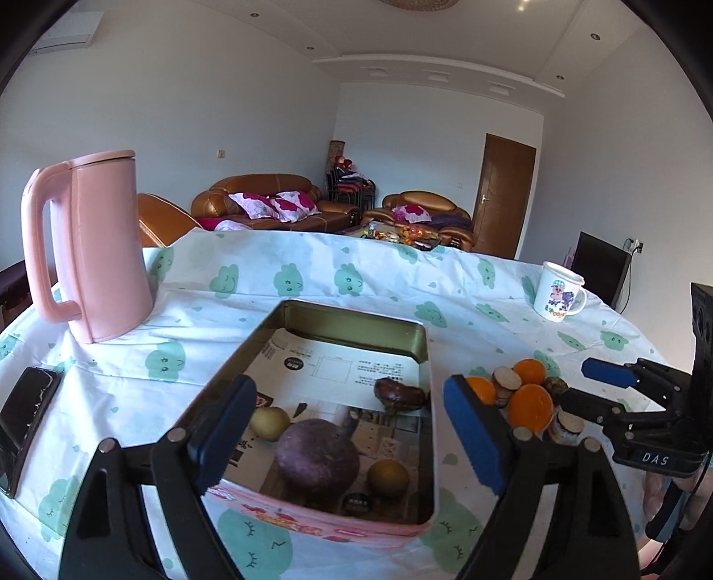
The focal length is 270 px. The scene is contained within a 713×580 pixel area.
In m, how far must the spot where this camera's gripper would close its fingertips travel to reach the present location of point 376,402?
0.106

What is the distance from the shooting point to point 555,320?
419mm

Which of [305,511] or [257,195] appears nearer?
[305,511]

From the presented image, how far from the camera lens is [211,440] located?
66 millimetres

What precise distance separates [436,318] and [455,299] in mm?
88

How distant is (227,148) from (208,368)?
9.812 ft

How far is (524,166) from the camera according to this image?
10.731 feet

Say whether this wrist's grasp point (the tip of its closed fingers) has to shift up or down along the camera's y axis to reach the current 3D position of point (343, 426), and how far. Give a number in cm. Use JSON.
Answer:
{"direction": "down", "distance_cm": 5.8}

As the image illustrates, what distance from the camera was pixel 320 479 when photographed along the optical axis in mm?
120

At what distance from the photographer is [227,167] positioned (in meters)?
2.479

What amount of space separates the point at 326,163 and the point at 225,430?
4857mm

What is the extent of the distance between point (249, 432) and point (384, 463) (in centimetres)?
9.7

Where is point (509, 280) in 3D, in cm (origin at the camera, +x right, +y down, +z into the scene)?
(33.0, -5.0, 49.0)

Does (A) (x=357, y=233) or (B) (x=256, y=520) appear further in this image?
(A) (x=357, y=233)

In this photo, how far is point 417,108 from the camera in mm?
3513

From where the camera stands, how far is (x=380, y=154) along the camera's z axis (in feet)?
13.256

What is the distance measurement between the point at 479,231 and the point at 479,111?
205.0cm

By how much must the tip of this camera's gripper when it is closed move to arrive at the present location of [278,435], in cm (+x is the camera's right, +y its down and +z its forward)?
(-4.6, 5.1, 3.1)

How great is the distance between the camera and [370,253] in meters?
0.446

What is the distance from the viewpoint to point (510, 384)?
8.52 inches

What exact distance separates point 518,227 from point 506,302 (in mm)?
4244

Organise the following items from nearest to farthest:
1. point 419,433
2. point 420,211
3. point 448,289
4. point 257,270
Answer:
point 419,433 < point 257,270 < point 448,289 < point 420,211

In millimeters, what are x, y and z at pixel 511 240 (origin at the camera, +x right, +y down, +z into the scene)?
(2659, -1056, 3805)

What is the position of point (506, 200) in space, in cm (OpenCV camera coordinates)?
(253.2, -168.4, 360.4)

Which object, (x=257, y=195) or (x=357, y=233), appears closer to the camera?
(x=357, y=233)

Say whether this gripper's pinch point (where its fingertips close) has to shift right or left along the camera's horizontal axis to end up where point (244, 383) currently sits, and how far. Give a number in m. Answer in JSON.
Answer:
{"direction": "left", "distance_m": 0.040}

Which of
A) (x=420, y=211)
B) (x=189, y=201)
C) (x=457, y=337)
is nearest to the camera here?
(x=457, y=337)
